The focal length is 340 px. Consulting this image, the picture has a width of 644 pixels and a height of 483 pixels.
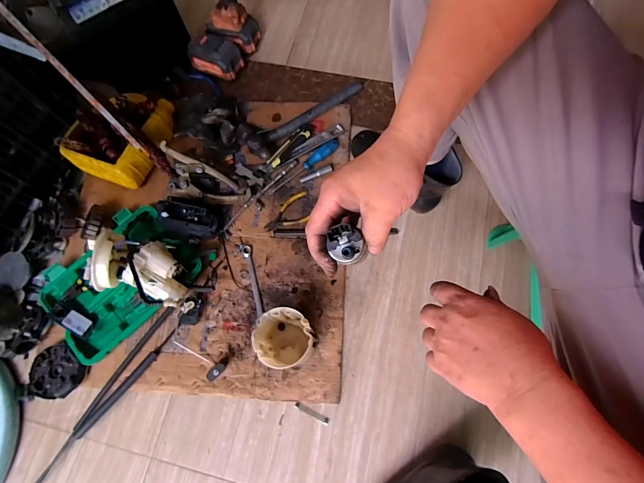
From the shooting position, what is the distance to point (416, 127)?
0.906 ft

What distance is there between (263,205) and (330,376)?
0.394 m

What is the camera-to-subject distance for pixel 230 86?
2.945 feet

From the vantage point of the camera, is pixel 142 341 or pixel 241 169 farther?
pixel 241 169

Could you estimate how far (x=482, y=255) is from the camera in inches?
28.59

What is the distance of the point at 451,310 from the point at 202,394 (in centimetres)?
54.7

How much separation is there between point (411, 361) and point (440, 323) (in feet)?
1.306

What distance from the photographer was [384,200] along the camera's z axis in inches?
10.53

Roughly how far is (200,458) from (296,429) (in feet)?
0.628

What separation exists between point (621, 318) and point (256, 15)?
1083mm

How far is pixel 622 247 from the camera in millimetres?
302

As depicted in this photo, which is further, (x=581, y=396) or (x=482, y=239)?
(x=482, y=239)

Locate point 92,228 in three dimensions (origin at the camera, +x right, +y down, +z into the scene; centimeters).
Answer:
(-49.1, -2.8, 71.6)

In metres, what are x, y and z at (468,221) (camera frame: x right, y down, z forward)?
(0.326, -0.044, 0.747)

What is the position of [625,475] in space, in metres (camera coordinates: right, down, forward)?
(0.178, 0.137, 0.196)

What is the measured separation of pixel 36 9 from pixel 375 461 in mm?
1284

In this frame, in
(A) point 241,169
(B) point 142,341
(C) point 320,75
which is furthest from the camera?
(C) point 320,75

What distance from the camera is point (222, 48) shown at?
2.810 feet

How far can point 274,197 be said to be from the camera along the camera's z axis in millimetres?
776

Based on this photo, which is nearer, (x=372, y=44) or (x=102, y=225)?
(x=102, y=225)

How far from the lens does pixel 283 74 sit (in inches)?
36.02

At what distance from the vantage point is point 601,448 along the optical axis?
0.672 ft

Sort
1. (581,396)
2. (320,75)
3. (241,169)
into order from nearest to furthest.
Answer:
(581,396), (241,169), (320,75)
